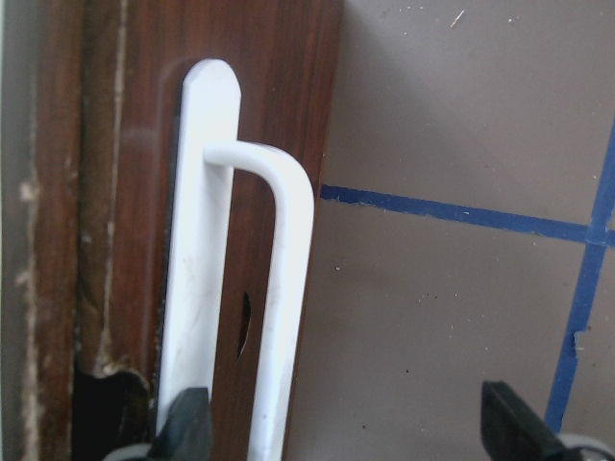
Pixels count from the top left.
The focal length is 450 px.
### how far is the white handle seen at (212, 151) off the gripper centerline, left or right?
3.8 centimeters left.

